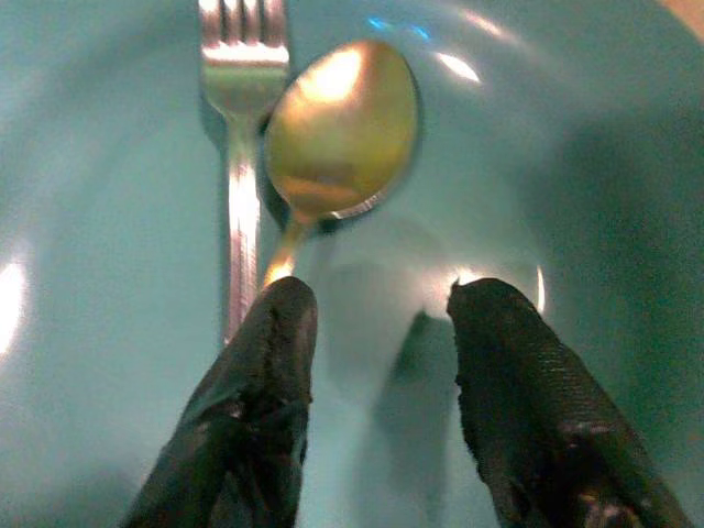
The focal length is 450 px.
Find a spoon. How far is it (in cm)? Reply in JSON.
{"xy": [340, 133], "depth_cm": 11.7}
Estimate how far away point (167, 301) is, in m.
0.11
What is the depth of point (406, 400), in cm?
10.8
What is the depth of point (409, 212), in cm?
12.1
